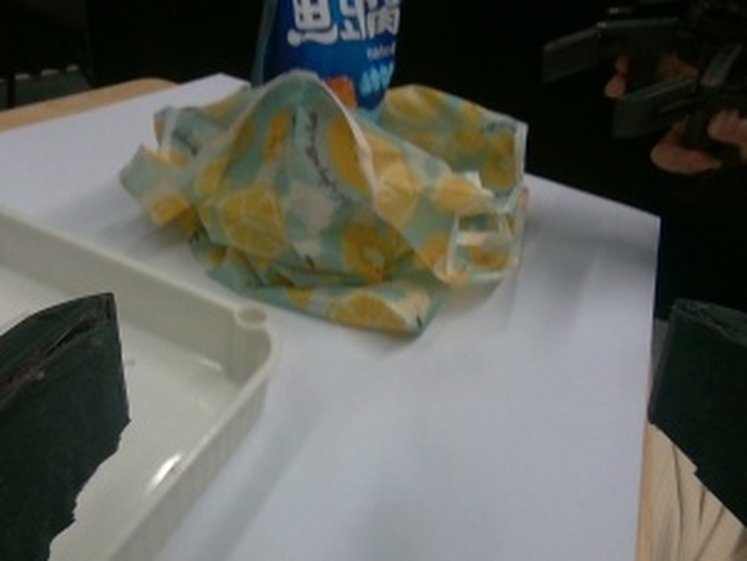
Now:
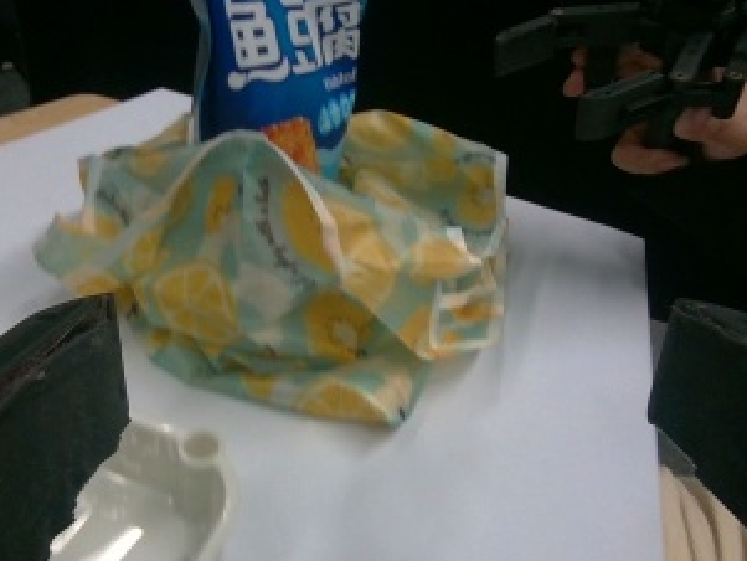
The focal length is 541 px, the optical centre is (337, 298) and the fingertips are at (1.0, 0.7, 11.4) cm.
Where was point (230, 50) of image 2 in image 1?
[290, 11]
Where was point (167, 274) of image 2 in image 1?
[228, 196]
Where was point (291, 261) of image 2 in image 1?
[332, 181]
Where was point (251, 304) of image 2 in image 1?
[298, 215]
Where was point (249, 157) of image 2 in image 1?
[302, 94]
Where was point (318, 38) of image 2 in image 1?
[364, 13]
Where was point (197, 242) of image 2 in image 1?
[254, 169]
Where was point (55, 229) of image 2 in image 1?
[139, 157]
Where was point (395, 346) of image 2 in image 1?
[417, 273]
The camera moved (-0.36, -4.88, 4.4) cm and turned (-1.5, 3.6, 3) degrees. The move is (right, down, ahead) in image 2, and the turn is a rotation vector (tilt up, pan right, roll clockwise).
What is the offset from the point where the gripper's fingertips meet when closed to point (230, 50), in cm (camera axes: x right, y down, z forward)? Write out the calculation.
In image 1: (290, 11)
Lens distortion: small
With the camera's turn undone = (290, 11) rotated by (1.5, -3.6, -3) degrees = (239, -6)
Disparity in y = -6 - 50 = -56 px
Pixels from centre = -6 - 298 = -304 px
Depth = (focal length * move down - pixels from centre * move ahead) / disparity = (541 * (-4.88) - (-304) * 4.4) / (-56) = (-2640.08 - (-1337.6)) / (-56) = -1302.48 / (-56) = 23.3 cm
Right of the camera = (x - centre x) * depth / focal length = (230 - 337) * 23.3 / 541 = -4.6 cm
Down from the camera = (y - centre y) * depth / focal length = (50 - 298) * 23.3 / 541 = -10.7 cm
From the fingertips = (right, down, depth) - fingertips = (-4.6, -10.7, 23.3) - (1.0, 0.7, 11.4) = (-5.6, -11.4, 11.9) cm
Between the fingers? no
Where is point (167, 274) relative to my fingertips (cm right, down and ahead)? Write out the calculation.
In image 1: (228, 196)
Lens distortion: small
With the camera's turn undone = (228, 196) rotated by (1.5, -3.6, -3) degrees = (186, 186)
Disparity in y = 186 - 274 = -88 px
Pixels from centre = 186 - 298 = -112 px
Depth = (focal length * move down - pixels from centre * move ahead) / disparity = (541 * (-4.88) - (-112) * 4.4) / (-88) = (-2640.08 - (-492.8)) / (-88) = -2147.28 / (-88) = 24.4 cm
Right of the camera = (x - centre x) * depth / focal length = (167 - 337) * 24.4 / 541 = -7.7 cm
Down from the camera = (y - centre y) * depth / focal length = (274 - 298) * 24.4 / 541 = -1.1 cm
From the fingertips = (right, down, depth) - fingertips = (-7.7, -1.1, 24.4) - (1.0, 0.7, 11.4) = (-8.7, -1.8, 13.0) cm
Between the fingers? no
